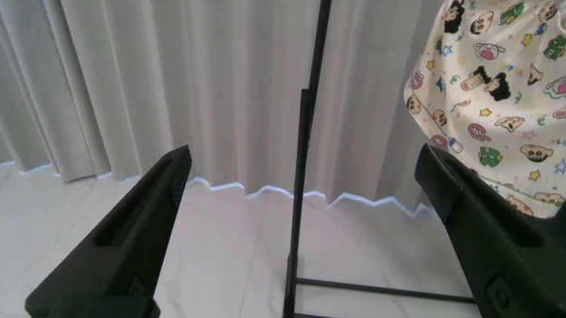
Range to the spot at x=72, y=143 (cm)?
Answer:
Close to 147.5 cm.
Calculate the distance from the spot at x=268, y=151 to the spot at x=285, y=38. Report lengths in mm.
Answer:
Estimated: 543 mm.
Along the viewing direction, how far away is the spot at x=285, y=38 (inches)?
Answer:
Close to 48.0 in.
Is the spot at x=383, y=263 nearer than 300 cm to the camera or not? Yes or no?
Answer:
yes
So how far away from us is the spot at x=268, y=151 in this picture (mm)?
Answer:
Close to 1504 mm.
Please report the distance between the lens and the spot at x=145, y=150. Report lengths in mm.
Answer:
The spot at x=145, y=150 sits about 1484 mm away.
